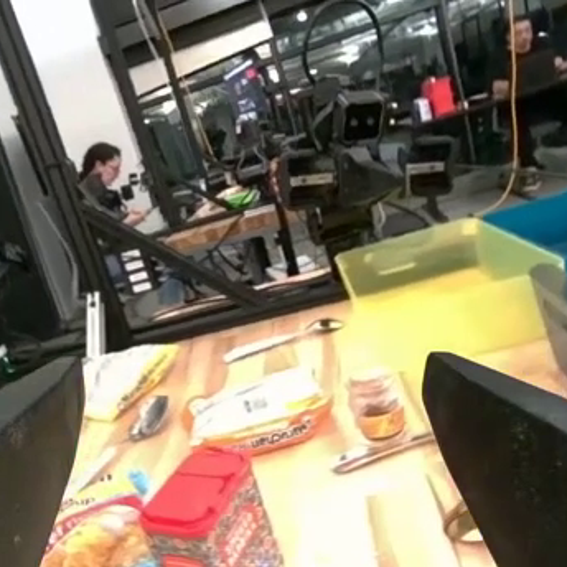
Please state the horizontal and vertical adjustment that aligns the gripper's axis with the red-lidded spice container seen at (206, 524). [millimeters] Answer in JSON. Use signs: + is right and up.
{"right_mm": -17, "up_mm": -154}
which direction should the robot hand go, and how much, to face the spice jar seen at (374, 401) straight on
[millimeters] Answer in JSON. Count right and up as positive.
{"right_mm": 109, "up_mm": -164}
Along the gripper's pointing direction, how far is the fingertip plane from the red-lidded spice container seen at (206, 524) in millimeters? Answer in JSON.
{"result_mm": 122}
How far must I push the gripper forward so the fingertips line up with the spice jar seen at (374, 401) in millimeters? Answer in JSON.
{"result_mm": 258}
